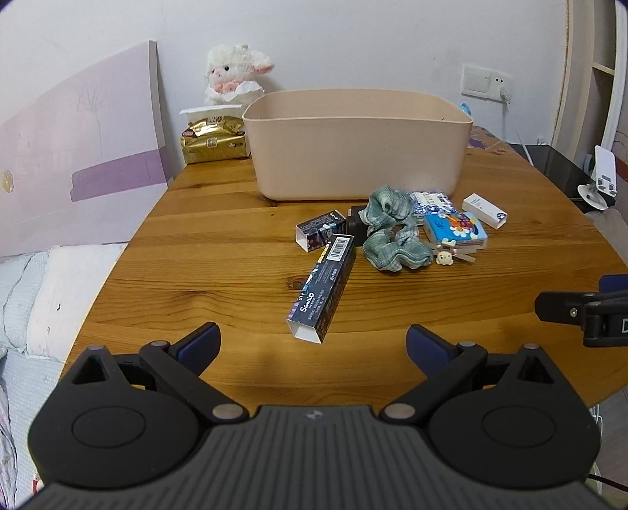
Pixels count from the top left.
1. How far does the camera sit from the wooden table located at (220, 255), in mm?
317 millimeters
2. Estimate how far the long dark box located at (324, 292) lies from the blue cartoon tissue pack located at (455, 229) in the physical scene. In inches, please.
6.6 inches
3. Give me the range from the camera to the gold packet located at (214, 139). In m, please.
0.501 meters
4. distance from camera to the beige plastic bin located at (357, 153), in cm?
32.2 centimeters
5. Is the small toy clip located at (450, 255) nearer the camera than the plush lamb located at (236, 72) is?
Yes
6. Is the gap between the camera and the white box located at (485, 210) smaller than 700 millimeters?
Yes
